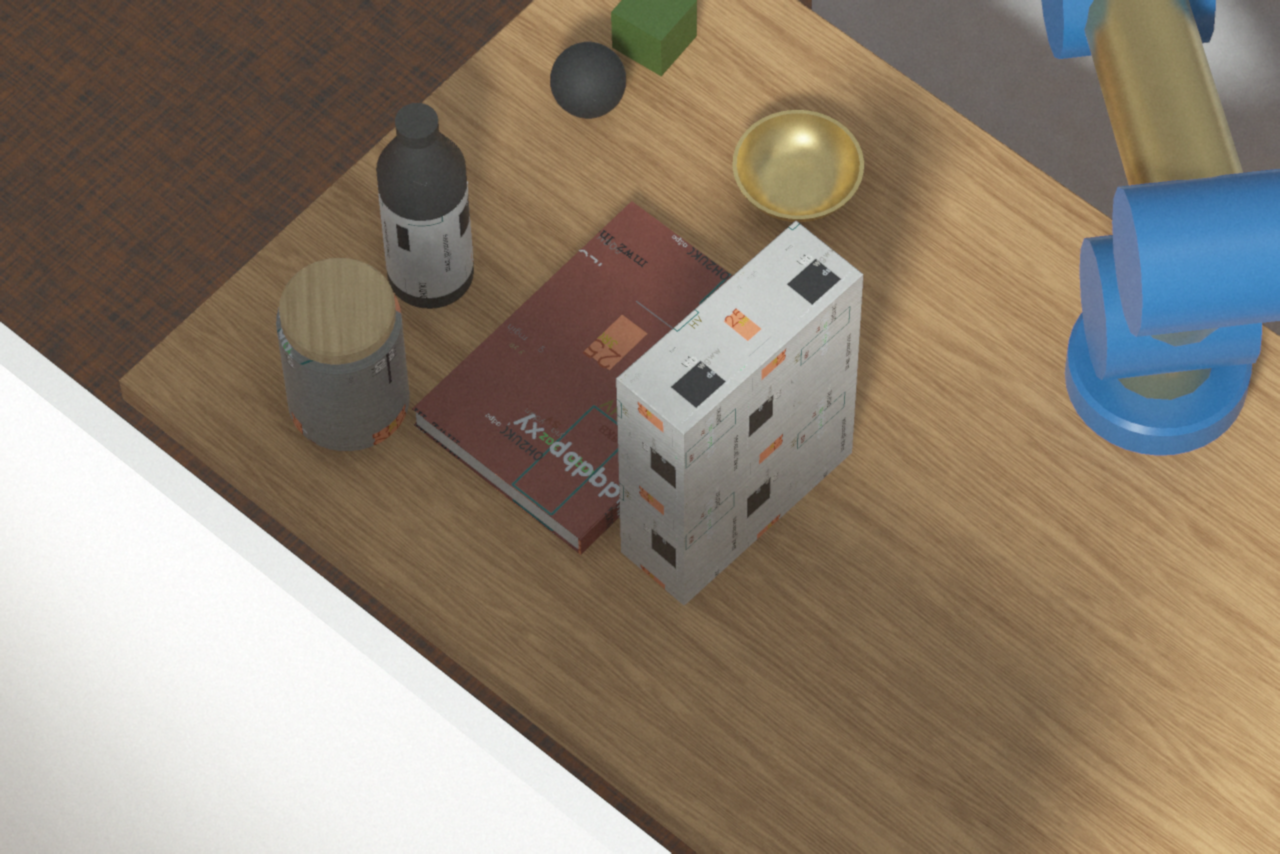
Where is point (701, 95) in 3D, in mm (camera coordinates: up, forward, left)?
(247, 3319, -46)

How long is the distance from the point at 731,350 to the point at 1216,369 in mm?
414

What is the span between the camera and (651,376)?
114.89 inches

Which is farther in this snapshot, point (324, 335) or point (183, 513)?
point (324, 335)

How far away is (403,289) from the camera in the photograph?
3.213 meters

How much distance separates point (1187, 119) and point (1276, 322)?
70.1 cm

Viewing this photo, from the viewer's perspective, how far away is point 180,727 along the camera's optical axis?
2.780 meters

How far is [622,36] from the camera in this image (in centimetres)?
331.9

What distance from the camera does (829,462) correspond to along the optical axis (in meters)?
3.138

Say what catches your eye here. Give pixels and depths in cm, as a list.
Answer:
- bowl (798, 165): 328.1 cm
- ball (588, 80): 326.4 cm

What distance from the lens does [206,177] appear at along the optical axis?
4078 millimetres

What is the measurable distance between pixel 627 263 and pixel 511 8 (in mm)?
1000

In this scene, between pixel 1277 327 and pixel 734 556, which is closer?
pixel 734 556

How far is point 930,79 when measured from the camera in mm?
3776

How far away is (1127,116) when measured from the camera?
118.61 inches

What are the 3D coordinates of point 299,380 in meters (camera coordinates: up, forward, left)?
(0.032, 3.095, 0.236)

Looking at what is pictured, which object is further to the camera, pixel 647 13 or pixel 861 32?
pixel 861 32

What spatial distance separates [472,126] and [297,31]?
2.915 ft
